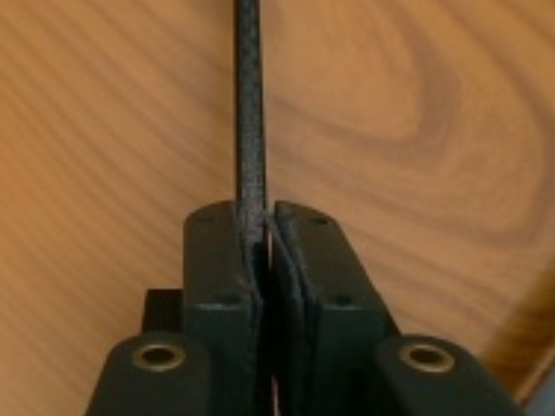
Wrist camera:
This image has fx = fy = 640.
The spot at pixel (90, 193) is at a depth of 13.1 cm.
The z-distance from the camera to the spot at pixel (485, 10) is 16.3 cm.
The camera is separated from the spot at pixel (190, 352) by 7.1 cm.
